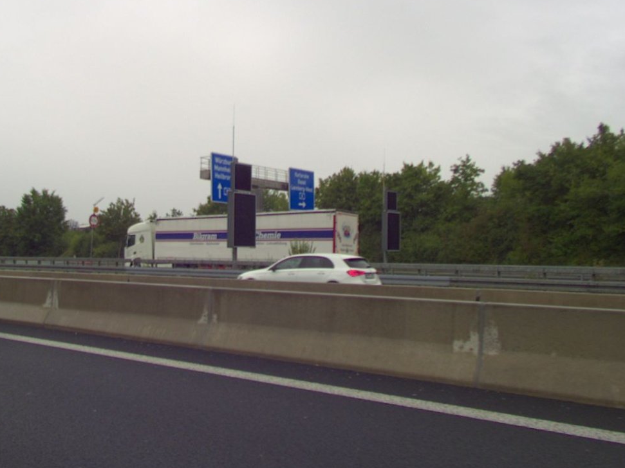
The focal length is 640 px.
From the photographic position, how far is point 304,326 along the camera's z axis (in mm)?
7815

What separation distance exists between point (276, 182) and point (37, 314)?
44404 mm

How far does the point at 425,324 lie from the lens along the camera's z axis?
23.1 feet

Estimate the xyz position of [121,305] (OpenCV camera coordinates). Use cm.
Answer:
(-286, 105, 936)

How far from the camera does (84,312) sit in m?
9.81

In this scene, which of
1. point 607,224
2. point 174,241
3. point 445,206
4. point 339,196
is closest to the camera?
point 174,241

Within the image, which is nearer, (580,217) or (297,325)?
(297,325)

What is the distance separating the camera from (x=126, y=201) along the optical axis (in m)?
75.3

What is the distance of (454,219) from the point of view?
2529 inches

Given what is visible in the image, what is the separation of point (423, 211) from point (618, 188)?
19.1 m

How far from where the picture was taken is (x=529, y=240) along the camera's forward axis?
56.9m

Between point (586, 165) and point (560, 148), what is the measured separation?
13.3 feet

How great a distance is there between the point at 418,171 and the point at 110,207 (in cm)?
3548

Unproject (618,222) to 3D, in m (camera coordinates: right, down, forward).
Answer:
(21.04, -0.85, 50.32)

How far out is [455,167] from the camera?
66.1 meters

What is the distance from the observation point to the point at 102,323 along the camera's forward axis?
31.1 ft

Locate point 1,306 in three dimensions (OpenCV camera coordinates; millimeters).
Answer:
(-5670, 1306, 10985)

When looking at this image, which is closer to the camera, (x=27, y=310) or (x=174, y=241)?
(x=27, y=310)

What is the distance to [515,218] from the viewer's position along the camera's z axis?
60.3 meters

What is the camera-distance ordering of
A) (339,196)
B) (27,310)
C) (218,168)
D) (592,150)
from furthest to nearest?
(339,196) > (592,150) > (218,168) > (27,310)

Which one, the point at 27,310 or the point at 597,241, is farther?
the point at 597,241

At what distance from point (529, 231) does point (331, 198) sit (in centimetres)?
2453

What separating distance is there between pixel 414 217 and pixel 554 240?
15.7m
